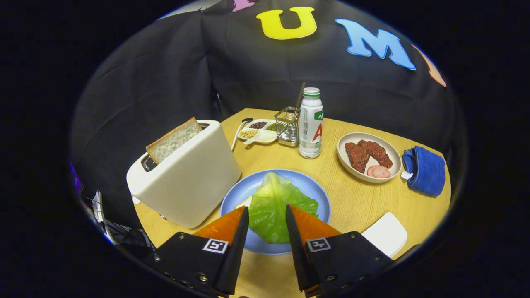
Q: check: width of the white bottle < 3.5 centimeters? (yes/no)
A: No.
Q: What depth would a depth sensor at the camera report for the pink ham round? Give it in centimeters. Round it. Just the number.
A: 25
